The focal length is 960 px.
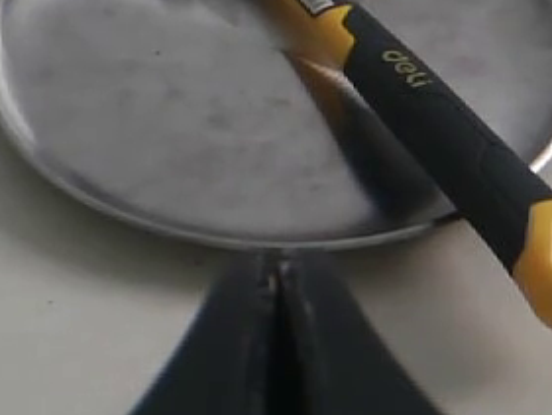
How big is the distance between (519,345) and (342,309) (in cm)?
24.3

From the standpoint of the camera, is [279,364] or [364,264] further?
[364,264]

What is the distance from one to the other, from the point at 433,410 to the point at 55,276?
0.28 meters

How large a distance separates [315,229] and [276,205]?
0.062ft

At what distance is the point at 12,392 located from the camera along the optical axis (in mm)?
315

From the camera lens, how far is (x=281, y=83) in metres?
0.42

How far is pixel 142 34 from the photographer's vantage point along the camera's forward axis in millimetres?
442

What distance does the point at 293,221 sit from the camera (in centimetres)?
36.3

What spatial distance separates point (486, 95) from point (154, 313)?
0.17m

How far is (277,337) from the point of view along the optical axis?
9.9 centimetres

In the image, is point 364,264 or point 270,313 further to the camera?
point 364,264

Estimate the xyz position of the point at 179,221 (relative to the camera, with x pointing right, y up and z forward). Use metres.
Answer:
(-0.035, -0.005, 0.359)

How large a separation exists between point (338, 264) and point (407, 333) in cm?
3.6

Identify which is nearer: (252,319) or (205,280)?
(252,319)

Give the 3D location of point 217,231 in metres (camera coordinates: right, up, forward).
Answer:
(-0.021, -0.008, 0.356)

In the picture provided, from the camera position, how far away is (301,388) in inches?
3.55

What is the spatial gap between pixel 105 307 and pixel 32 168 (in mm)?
76

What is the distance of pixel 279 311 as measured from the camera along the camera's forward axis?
0.334 ft

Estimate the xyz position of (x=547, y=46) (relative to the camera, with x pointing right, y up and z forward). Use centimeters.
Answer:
(12.1, 7.1, 42.6)

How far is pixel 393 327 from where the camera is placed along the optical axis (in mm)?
335

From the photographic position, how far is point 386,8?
0.46 meters
